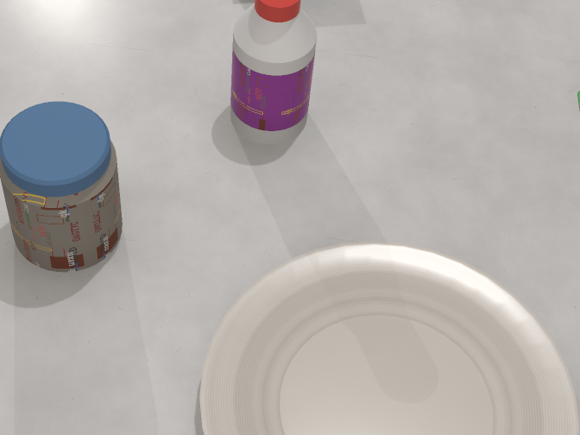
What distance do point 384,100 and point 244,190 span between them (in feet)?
0.44

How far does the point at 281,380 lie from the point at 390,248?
0.12 meters

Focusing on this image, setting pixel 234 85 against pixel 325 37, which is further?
pixel 325 37

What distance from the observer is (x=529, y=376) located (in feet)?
2.31

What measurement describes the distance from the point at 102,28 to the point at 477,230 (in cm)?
32.5

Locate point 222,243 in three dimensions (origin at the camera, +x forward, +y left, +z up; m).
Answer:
(0.763, 0.045, -0.018)

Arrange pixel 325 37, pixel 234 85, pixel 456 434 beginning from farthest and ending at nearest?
pixel 325 37 → pixel 234 85 → pixel 456 434

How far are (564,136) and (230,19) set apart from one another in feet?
0.88

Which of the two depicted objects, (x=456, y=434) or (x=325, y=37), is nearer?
(x=456, y=434)

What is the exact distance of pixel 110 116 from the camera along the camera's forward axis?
2.696ft

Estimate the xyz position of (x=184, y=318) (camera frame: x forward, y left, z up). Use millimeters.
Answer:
(727, 67, -64)

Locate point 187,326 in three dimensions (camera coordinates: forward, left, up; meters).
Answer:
(0.724, 0.065, -0.069)

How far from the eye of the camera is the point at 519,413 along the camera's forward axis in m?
0.69

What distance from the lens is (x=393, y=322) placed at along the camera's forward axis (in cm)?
73.1

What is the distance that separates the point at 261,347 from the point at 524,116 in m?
0.28

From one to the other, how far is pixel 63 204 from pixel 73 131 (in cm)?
4.5

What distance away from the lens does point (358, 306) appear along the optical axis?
2.407 ft

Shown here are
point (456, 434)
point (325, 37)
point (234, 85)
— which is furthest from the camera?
point (325, 37)

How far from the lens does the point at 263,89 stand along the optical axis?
0.77m

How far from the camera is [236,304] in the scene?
0.71 m

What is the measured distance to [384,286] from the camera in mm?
739

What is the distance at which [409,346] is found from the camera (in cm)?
72.1
